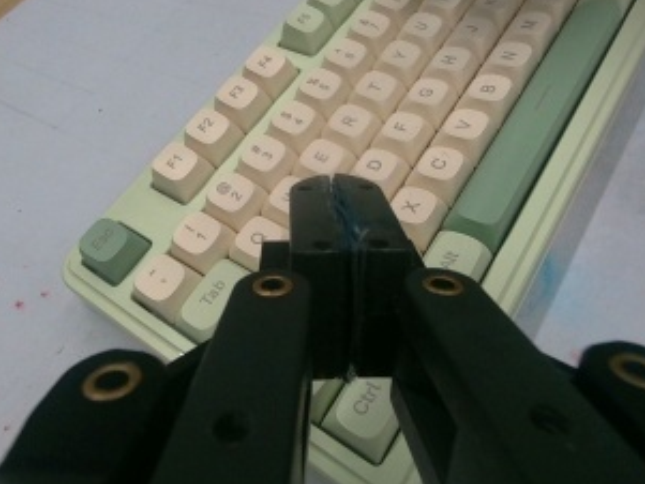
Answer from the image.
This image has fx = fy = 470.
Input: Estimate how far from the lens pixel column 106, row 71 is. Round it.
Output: Its depth is about 11 inches.
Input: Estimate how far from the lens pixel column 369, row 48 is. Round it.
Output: Its depth is about 8 inches.
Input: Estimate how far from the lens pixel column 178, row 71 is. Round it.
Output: Its depth is about 10 inches.
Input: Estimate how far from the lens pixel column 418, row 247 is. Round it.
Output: Its depth is about 6 inches.
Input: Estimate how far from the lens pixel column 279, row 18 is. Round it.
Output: Its depth is about 11 inches.
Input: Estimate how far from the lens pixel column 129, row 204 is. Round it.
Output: Its depth is about 7 inches.
